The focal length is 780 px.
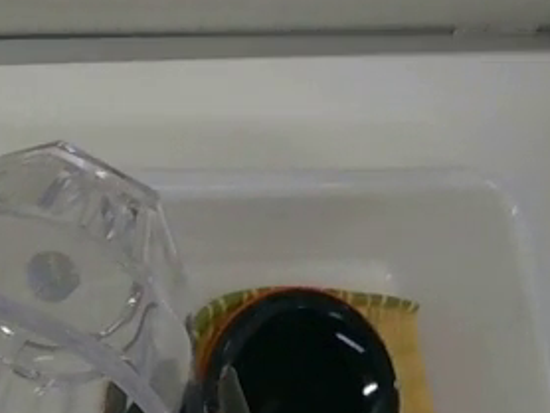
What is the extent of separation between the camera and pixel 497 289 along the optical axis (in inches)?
21.61

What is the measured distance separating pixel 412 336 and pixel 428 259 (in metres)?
0.060

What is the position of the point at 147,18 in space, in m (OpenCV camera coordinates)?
(-0.095, -0.137, 0.587)

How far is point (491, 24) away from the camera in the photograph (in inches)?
32.18

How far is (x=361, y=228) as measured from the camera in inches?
22.13

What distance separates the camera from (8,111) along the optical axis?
1.719ft

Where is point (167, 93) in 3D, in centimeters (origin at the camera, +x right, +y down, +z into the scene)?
(-8.2, -8.4, 59.4)

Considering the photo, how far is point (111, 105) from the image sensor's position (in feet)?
1.858

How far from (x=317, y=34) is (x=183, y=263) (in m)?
0.276

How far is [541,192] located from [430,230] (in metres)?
0.238

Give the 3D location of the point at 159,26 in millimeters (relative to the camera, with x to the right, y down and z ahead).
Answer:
(-89, -136, 607)

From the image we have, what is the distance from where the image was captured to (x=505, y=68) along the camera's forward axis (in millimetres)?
807

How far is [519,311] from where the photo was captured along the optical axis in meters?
0.533

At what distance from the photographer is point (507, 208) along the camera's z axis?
0.551 metres

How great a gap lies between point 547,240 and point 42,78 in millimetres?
487

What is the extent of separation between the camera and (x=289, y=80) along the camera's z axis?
0.660m
